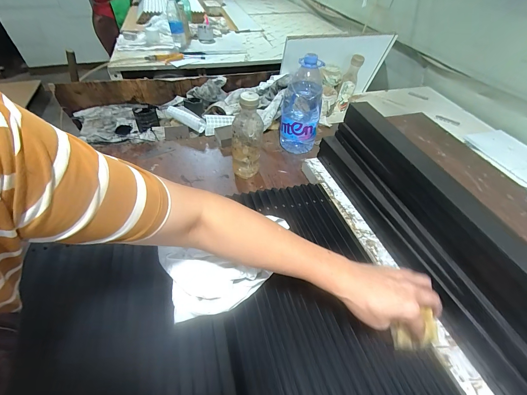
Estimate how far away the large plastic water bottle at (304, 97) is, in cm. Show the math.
Opposite edges: (306, 54), (296, 154)
Actual size ≈ 27.1 cm
Apparent size = √((306 − 296)² + (154 − 54)²) = 100 px
Focal length ≈ 250 px
Depth = focal length × actual size ÷ apparent size = 250 × 27.1 ÷ 100 = 67.8 cm
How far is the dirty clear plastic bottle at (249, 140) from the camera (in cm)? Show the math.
Opposite edges: (247, 91), (247, 179)
Actual size ≈ 20.8 cm
Apparent size = 179 − 91 = 88 px
Depth = focal length × actual size ÷ apparent size = 250 × 20.8 ÷ 88 = 59.1 cm
